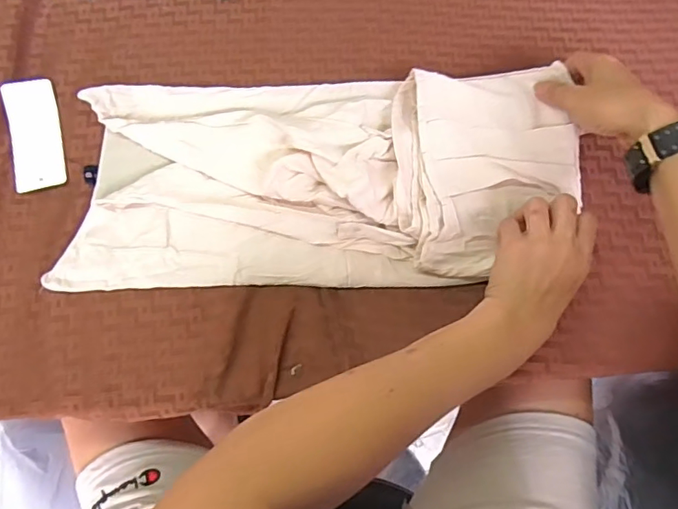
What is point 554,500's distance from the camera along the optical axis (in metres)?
0.481

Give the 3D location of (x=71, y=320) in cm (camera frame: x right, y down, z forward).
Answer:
(-24.4, 5.9, 44.6)

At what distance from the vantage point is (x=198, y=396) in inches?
17.01

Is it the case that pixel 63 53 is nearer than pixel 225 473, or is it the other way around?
pixel 225 473

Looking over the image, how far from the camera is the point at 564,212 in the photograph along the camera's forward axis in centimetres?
40.4

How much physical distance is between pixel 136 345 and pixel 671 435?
0.530m

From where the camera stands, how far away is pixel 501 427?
1.706 ft

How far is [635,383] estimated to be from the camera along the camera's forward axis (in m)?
0.583

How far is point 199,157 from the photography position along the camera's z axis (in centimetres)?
46.7

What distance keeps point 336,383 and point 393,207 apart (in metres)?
0.180

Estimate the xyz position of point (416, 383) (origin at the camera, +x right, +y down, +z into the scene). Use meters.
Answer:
(0.052, 0.086, 0.332)

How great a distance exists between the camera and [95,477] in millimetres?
513

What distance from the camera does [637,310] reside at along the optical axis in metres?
0.453

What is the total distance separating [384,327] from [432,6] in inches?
14.24

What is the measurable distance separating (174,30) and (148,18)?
0.111ft

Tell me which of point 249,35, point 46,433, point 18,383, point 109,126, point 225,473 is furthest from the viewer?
point 46,433

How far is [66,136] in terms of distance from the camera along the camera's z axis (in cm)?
49.1

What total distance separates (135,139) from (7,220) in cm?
14.2

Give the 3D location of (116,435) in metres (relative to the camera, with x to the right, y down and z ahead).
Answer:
(-0.246, 0.199, 0.548)

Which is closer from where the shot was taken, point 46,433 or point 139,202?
point 139,202

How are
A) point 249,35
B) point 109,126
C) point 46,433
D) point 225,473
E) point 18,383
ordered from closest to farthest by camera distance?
1. point 225,473
2. point 18,383
3. point 109,126
4. point 249,35
5. point 46,433

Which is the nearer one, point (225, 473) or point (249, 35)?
point (225, 473)

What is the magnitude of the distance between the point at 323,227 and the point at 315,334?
0.321ft
